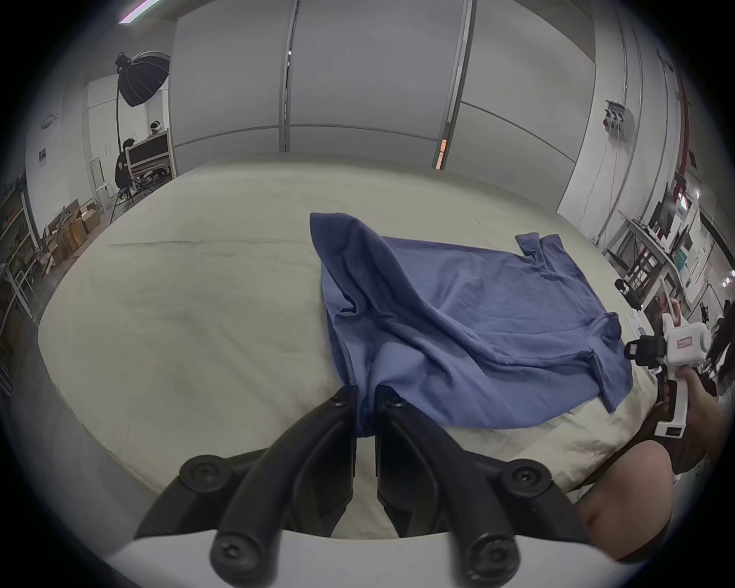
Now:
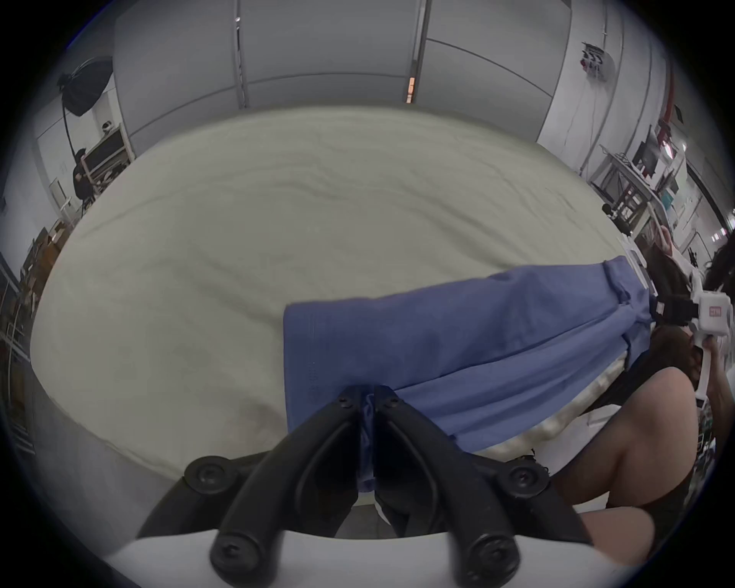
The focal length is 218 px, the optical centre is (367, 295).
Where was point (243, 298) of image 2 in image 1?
[249, 377]
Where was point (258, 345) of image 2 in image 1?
[255, 416]
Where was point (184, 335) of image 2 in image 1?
[200, 392]
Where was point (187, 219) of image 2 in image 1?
[211, 284]
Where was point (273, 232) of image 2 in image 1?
[279, 323]
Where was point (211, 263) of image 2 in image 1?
[227, 338]
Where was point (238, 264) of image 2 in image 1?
[248, 346]
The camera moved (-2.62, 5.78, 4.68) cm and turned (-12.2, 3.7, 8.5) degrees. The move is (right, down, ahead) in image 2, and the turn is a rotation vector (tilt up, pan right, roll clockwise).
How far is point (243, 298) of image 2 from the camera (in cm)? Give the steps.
In image 1: (249, 377)
Lens distortion: too large to triangulate
Depth by eye: about 15.1 cm
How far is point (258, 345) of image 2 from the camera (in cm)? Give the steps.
In image 1: (255, 416)
Lens distortion: too large to triangulate
Depth by eye: about 13.4 cm
